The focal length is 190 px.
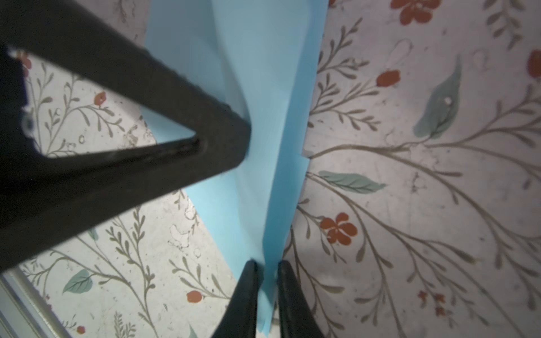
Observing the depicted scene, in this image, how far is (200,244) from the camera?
10.9 centimetres

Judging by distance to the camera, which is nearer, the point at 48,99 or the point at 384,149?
the point at 384,149

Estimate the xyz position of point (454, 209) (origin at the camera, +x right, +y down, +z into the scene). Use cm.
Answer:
(7.7, 1.7, 7.8)

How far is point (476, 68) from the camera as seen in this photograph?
0.244ft

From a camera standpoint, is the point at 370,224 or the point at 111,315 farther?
the point at 111,315

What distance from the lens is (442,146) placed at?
7.8 cm

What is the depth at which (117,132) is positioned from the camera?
122mm

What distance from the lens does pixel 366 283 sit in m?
0.09

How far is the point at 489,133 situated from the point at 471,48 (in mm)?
33

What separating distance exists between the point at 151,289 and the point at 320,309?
10.4 centimetres

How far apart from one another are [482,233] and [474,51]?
0.224 feet

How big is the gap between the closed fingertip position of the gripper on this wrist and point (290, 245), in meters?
0.02

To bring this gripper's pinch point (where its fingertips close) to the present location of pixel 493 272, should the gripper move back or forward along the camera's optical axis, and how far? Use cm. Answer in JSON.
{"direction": "back", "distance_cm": 1.9}

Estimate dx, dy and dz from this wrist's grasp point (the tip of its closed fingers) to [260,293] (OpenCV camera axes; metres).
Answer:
(-0.004, 0.012, 0.003)

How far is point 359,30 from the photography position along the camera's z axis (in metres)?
0.08

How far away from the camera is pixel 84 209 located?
44 millimetres

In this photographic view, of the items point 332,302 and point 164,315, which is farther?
point 164,315

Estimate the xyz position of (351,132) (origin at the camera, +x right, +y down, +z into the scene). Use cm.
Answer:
(3.8, -1.4, 8.7)

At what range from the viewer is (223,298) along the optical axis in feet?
0.35

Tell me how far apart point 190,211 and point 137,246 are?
0.05m

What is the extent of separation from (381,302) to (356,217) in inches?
1.49

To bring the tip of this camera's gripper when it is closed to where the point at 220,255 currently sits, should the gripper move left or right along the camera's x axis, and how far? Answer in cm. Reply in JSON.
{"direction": "left", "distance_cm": 2.7}

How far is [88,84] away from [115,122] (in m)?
0.03

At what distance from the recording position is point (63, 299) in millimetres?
141

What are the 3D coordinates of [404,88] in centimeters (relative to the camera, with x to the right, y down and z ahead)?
(5.8, -3.1, 8.1)
